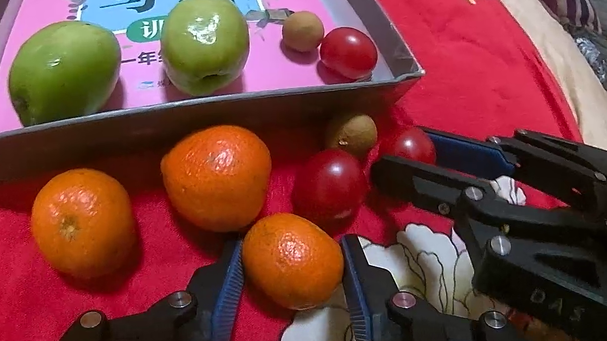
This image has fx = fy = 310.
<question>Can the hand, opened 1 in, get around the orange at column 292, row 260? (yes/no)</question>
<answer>no</answer>
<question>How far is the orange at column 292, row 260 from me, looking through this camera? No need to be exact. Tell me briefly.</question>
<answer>Looks like 4 in.</answer>
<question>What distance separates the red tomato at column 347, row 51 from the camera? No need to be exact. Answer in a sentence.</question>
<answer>The red tomato at column 347, row 51 sits about 6 in away.</answer>
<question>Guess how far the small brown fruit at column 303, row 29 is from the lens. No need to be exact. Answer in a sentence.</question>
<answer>That's 6 in.</answer>
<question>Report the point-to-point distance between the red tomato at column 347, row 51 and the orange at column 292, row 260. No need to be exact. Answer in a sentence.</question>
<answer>I'd say 4 in.</answer>
